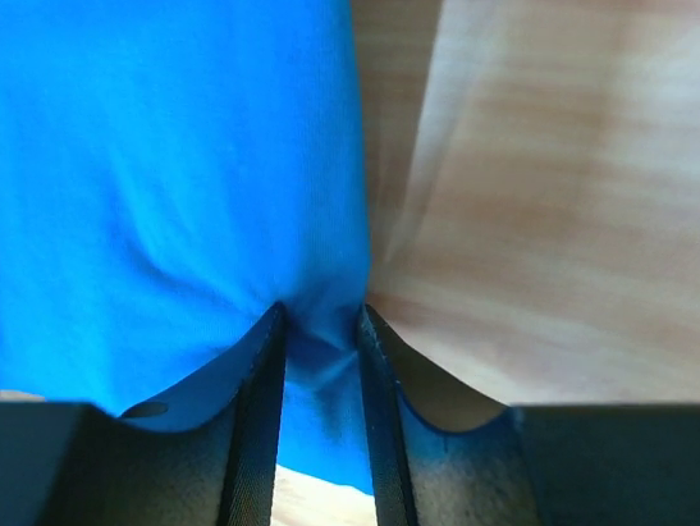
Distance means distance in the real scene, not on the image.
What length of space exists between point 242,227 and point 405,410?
0.08 metres

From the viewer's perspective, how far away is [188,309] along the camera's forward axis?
160 millimetres

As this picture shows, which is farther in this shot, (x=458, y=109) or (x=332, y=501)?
(x=332, y=501)

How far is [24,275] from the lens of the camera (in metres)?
0.19

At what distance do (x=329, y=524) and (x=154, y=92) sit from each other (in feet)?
0.63

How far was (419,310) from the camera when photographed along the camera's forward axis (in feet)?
0.48

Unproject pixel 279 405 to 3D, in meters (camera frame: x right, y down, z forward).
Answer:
(-0.018, 0.036, 0.126)

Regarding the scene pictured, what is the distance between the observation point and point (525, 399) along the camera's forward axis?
0.15 m

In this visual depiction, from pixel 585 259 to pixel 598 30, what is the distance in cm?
5.1

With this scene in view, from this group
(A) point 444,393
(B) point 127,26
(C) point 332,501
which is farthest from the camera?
(C) point 332,501

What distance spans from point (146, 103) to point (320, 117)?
2.14 inches

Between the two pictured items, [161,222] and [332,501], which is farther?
[332,501]

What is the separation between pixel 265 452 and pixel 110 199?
0.335 ft

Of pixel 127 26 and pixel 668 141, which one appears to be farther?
pixel 127 26

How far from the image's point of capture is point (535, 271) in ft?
0.42

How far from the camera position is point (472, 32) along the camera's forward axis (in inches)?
4.18

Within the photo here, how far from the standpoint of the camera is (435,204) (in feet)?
0.42

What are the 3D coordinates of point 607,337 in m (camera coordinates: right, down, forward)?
(0.065, 0.019, 0.129)

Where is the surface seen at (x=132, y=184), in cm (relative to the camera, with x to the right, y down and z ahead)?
(-6.8, -2.4, 15.0)

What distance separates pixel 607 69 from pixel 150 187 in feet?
0.40

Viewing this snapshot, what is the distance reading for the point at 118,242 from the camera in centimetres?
16.2

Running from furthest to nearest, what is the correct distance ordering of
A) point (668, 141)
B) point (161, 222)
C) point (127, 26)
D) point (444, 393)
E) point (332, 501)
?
point (332, 501) → point (161, 222) → point (127, 26) → point (668, 141) → point (444, 393)

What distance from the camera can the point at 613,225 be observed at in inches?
4.52
